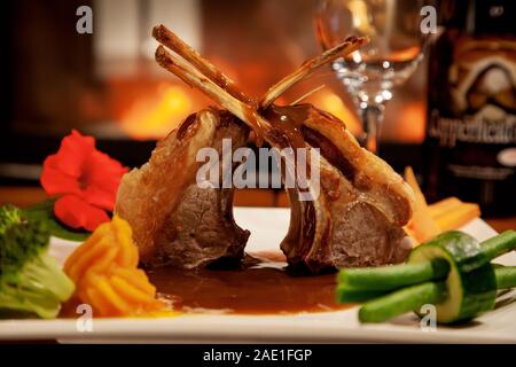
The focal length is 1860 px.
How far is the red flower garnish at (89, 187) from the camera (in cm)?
106.8
